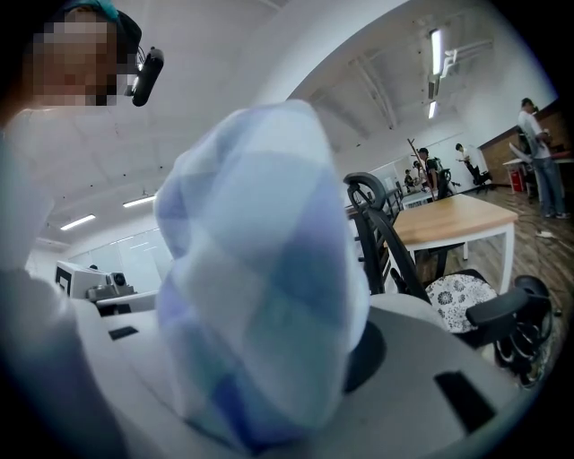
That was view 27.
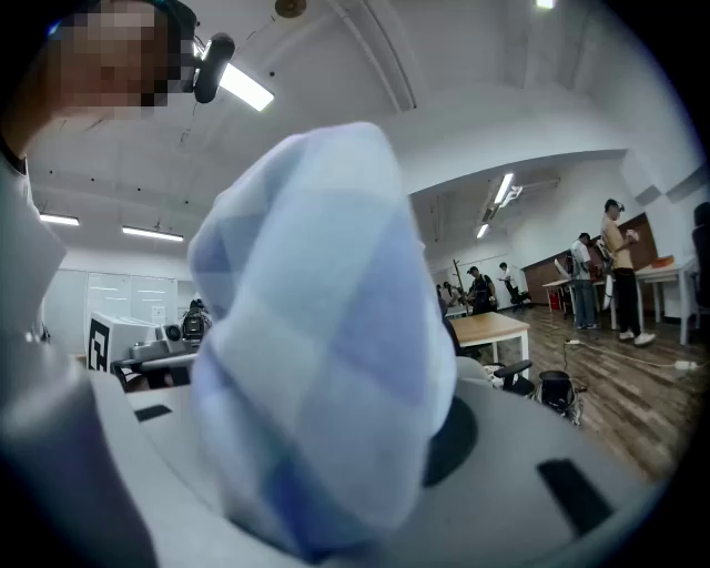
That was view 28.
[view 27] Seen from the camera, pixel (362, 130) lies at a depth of 3562 mm.
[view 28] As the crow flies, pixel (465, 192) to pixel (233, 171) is 4627 mm.
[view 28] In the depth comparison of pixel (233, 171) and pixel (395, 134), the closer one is pixel (395, 134).
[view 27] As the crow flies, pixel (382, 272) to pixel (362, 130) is 4873 mm.
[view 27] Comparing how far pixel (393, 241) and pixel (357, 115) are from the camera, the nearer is pixel (393, 241).
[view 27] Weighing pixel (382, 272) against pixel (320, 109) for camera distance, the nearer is pixel (382, 272).
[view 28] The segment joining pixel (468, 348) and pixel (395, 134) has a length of 2358 mm.
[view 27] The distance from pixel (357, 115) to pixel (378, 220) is 4418 mm.
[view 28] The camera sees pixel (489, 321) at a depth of 1398 mm.
